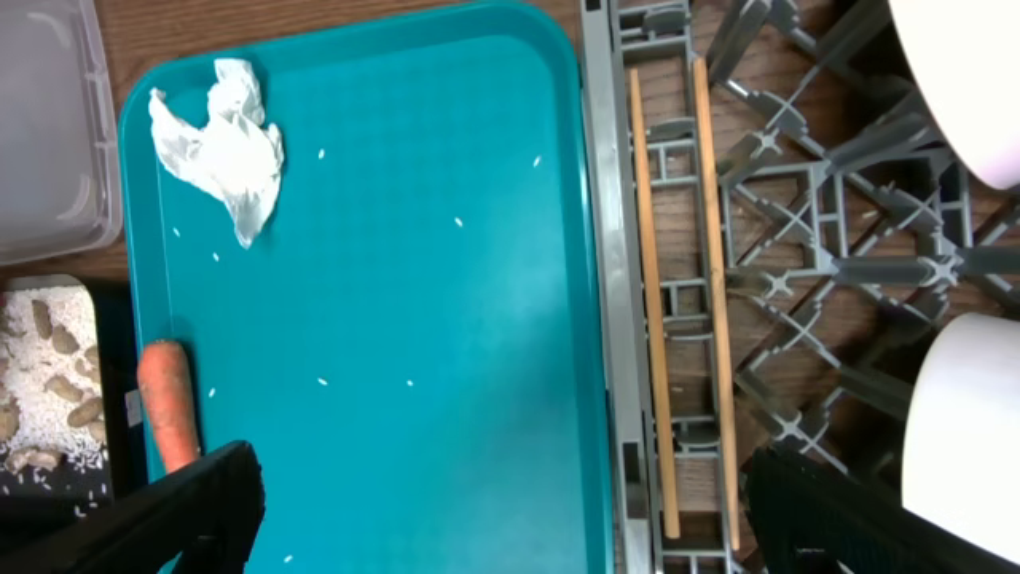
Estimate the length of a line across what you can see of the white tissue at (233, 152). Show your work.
True size ≈ 6.4 cm
Edges: (178, 177), (280, 132)
Apparent size = √((280 − 178)² + (177 − 132)²) = 111 px
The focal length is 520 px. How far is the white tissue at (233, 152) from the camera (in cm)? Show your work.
Depth = focal length × true size ÷ apparent size = 520 × 6.4 ÷ 111 = 30.0 cm
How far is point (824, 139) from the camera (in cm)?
25.7
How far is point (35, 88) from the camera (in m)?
0.361
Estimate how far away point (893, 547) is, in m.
0.062
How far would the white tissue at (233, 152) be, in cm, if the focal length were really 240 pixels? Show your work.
Depth = focal length × true size ÷ apparent size = 240 × 6.4 ÷ 111 = 13.8 cm
